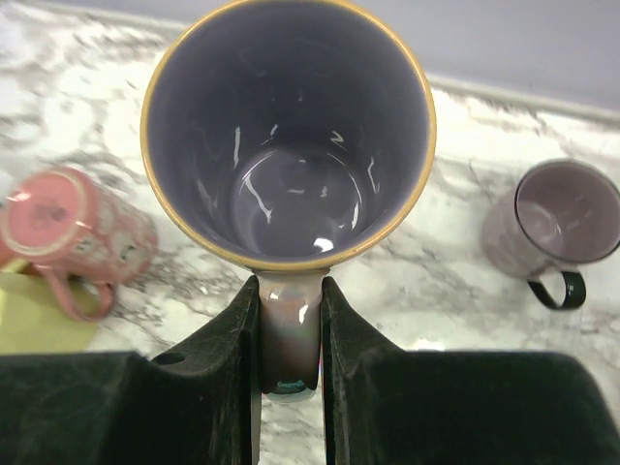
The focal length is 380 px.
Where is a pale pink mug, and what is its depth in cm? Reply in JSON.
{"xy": [63, 223], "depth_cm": 31.1}
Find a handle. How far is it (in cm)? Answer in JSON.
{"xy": [573, 280], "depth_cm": 30.1}
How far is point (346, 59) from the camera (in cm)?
12.7
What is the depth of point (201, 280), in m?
0.406
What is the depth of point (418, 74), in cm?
11.2
